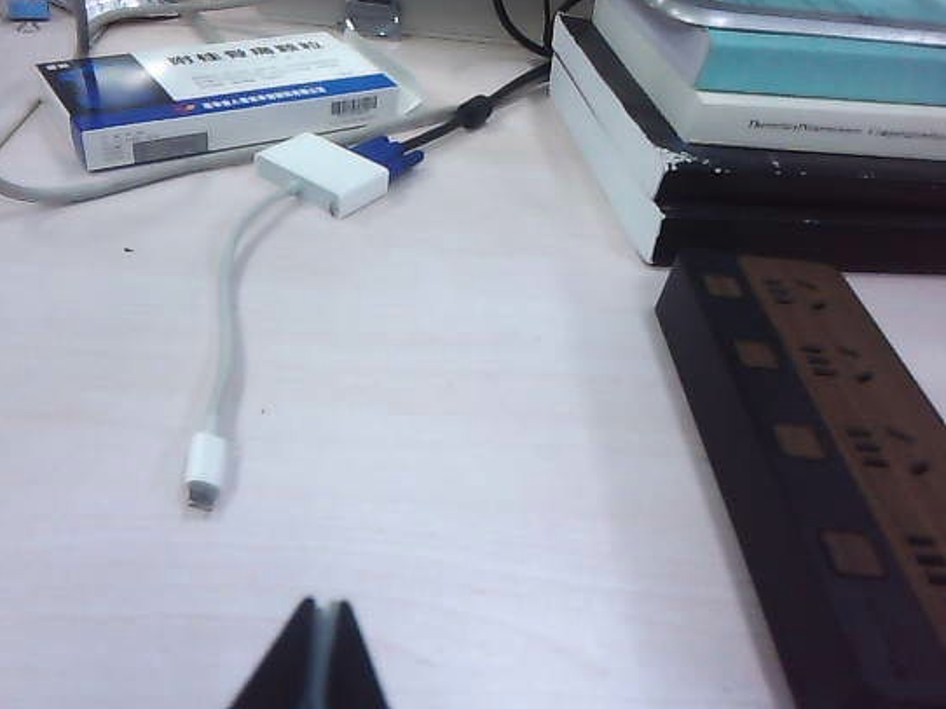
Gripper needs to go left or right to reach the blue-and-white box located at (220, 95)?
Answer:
left
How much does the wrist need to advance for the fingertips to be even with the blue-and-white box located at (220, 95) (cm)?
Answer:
37.6 cm
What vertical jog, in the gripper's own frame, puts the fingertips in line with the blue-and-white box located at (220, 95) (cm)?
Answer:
3.9 cm down
